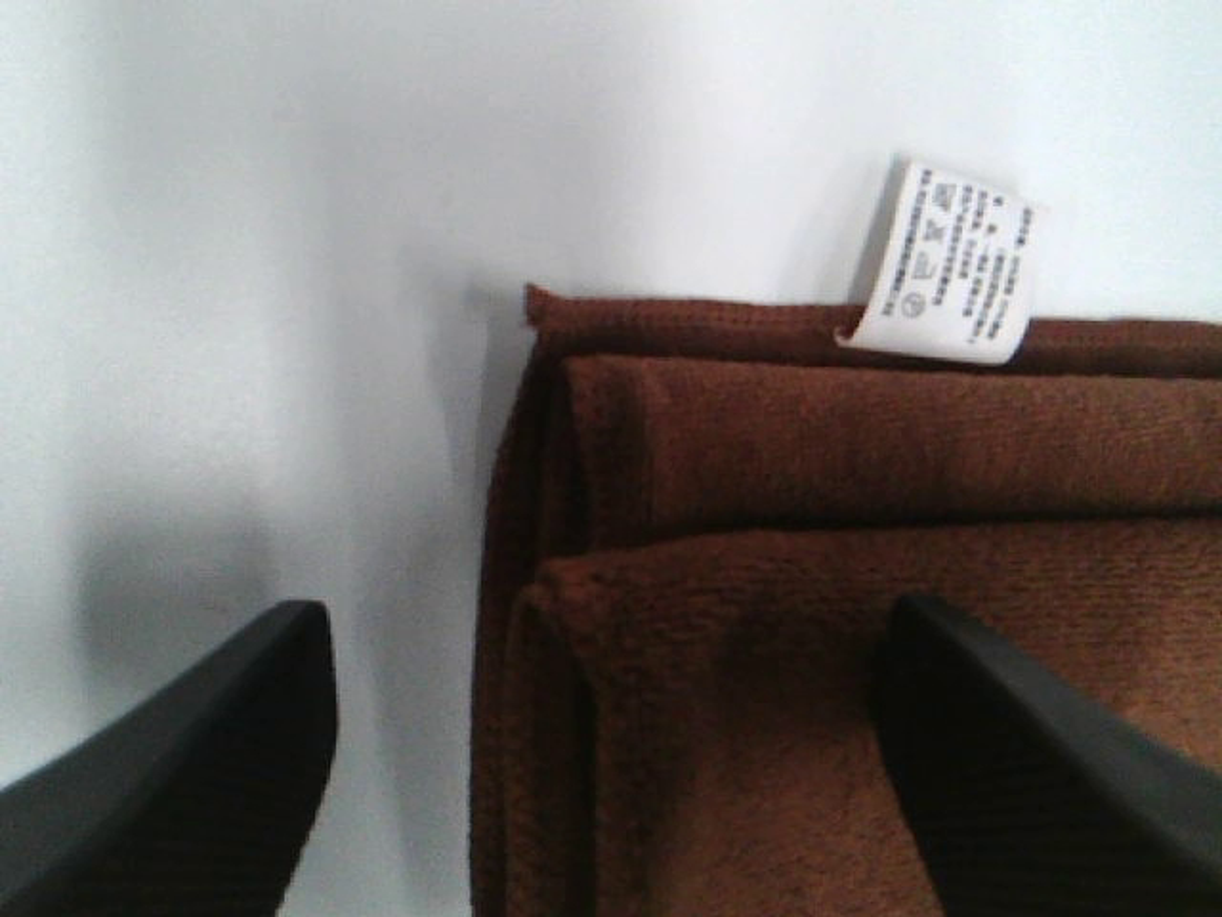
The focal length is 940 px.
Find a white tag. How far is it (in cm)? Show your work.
Location: (940, 260)
Opposite edges: (923, 356), (984, 183)
Size in pixels = √((984 - 923)² + (356 - 183)²) = 183 px
Physical size ≈ 2.9 cm
Distance from the camera = focal length · physical size / size in pixels = 940 · 2.9 / 183 = 14.9 cm
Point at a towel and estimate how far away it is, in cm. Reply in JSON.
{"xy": [842, 631], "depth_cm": 11.9}
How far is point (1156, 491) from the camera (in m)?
0.146
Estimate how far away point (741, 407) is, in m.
0.130
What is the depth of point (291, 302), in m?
0.134
